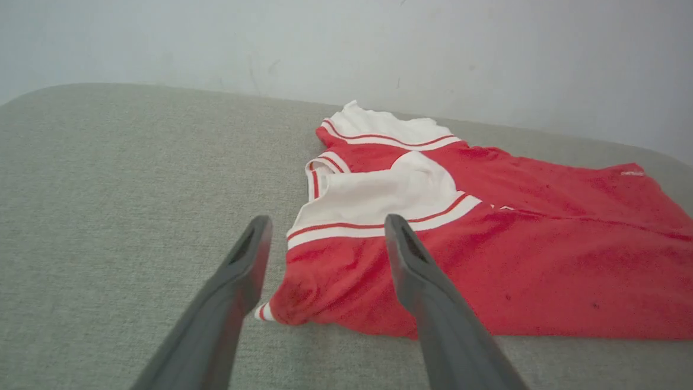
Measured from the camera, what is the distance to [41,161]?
0.238 m

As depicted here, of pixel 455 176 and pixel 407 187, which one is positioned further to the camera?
pixel 455 176

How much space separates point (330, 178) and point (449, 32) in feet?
1.368

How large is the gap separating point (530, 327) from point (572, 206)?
15.0cm

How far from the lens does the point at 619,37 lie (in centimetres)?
49.8

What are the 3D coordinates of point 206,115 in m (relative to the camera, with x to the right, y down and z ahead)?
(-0.162, -0.092, 0.329)

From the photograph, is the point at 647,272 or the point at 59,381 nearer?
the point at 59,381

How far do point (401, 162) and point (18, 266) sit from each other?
278mm

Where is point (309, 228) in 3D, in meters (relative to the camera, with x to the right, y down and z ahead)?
(-0.025, 0.022, 0.195)

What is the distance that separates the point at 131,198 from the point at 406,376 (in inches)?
8.90

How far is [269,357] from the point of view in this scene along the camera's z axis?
15.6 cm

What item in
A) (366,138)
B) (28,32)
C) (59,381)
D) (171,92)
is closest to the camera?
(59,381)

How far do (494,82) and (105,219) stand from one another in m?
0.619

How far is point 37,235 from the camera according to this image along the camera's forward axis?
18.6 cm

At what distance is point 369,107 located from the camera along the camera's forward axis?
0.577 m

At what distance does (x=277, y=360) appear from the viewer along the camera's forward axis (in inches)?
6.16

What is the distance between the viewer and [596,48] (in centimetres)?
51.3

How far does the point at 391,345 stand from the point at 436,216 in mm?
98

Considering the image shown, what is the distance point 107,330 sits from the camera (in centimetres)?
15.4

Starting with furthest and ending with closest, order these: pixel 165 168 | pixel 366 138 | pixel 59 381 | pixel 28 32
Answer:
pixel 28 32, pixel 366 138, pixel 165 168, pixel 59 381

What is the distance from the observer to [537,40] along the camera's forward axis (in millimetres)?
497

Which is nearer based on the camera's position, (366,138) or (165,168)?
(165,168)

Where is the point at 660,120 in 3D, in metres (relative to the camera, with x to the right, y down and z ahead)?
(0.705, -0.167, 0.629)
